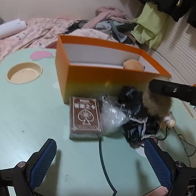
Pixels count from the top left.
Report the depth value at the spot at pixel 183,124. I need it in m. The spot at pixel 183,124 sits about 0.225 m away.
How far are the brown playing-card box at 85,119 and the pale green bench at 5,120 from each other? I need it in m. roughly 0.109 m
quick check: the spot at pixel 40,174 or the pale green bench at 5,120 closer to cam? That would be the spot at pixel 40,174.
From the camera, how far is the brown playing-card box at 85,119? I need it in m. It's roughly 0.135 m from the lens.
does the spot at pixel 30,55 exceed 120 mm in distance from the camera yes
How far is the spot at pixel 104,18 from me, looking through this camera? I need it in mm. Looks like 900 mm.
